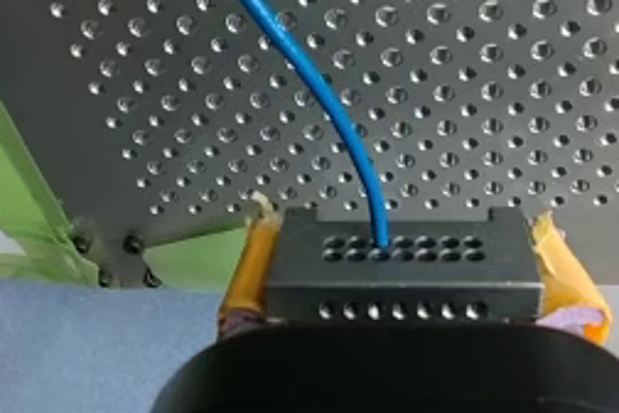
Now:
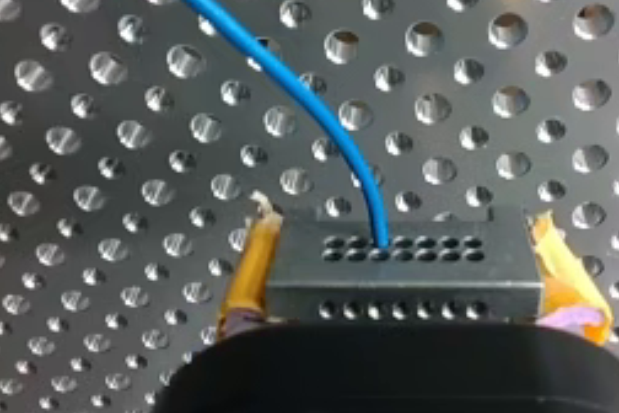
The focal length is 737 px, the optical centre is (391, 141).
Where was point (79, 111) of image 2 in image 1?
out of view
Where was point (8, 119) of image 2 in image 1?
out of view
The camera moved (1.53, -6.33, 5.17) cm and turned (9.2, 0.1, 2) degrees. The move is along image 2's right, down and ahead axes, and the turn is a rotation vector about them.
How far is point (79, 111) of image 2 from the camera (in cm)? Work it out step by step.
Match in image 1: out of view, so can't triangulate
Estimated depth ≈ 19.7 cm
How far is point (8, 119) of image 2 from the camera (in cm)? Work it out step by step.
Match in image 1: out of view, so can't triangulate
Estimated depth ≈ 20.0 cm
